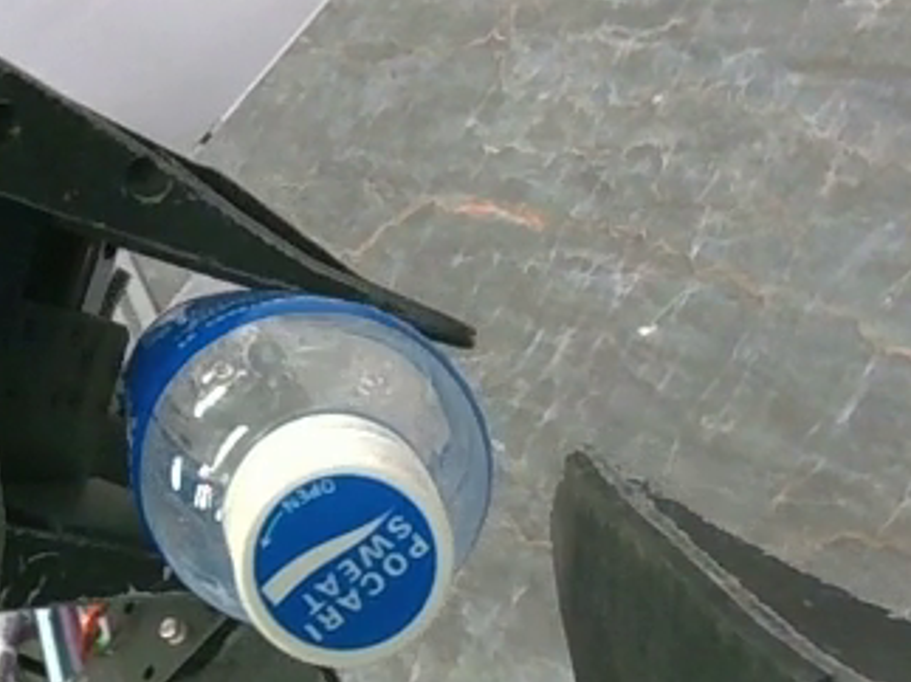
Q: Suppose the arm on whichever side of the frame is closer handles the blue-labelled bottle at (308, 426). Is that the right-side arm?
A: no
Q: Scanning sideways across the image, starting from which edge, right or left, would the blue-labelled bottle at (308, 426) turn up sooner?
A: left
